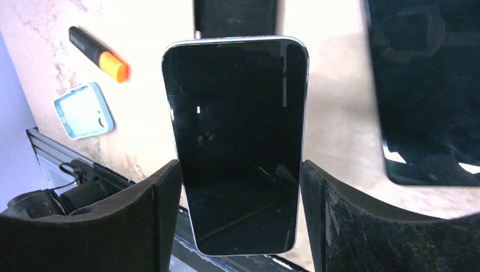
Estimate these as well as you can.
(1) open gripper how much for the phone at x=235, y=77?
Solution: 0.069 m
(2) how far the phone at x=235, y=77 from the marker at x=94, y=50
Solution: 0.269 m
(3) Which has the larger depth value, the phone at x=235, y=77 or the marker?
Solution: the marker
